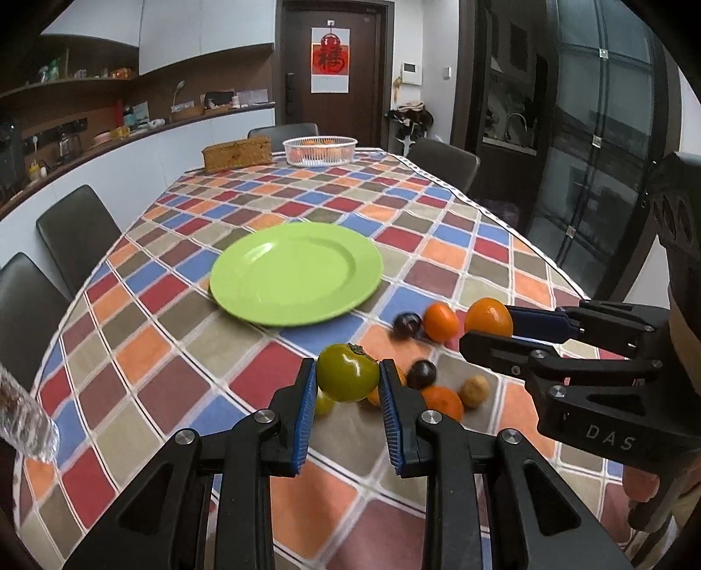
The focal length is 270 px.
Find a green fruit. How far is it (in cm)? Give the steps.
Pixel: (346, 375)
Opposite edges: (316, 372), (379, 372)
Size in pixels = 379 - 316 = 63 px
Real size ~ 2.8 cm
Distance from the camera = focal length * real size / size in pixels = 270 * 2.8 / 63 = 12.0 cm
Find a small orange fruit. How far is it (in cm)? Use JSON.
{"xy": [487, 315], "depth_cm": 14.5}
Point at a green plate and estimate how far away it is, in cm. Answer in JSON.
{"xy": [302, 272], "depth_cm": 34.3}
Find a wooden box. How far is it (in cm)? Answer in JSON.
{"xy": [244, 153], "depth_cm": 80.9}
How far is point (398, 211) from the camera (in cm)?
51.9
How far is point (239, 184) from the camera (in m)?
0.670
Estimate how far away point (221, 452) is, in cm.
6.7
